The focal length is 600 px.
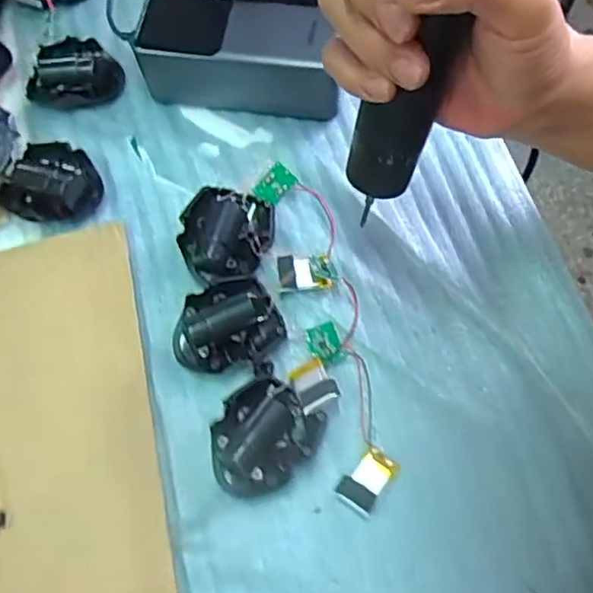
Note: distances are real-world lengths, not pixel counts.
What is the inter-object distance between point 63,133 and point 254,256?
16.2 centimetres

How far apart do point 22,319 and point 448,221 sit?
0.255m

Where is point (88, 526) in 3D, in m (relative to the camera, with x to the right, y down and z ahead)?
(-0.104, 0.116, 0.321)

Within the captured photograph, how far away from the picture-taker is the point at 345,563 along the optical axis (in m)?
0.303

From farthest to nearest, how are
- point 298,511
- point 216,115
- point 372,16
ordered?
1. point 216,115
2. point 298,511
3. point 372,16

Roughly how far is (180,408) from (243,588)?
9.7cm

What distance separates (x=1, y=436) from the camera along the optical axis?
13.22 inches

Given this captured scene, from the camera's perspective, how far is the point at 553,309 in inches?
13.50

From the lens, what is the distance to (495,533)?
30.3 cm

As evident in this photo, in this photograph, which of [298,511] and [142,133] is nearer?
[298,511]

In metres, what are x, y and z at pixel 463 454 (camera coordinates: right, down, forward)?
(0.091, 0.086, 0.317)

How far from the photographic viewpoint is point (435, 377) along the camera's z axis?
0.334 m

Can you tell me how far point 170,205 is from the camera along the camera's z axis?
387 millimetres

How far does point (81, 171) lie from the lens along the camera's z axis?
38.7cm

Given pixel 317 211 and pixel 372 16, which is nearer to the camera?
pixel 372 16

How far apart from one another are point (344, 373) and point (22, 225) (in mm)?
219

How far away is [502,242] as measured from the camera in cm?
36.5

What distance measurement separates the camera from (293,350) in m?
0.343

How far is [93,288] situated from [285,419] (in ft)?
0.462

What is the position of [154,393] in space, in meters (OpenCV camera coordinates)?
(-0.078, 0.054, 0.348)

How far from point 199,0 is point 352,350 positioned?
0.816ft

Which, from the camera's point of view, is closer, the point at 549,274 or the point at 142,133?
the point at 549,274

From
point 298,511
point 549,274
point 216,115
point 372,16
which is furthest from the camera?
point 216,115
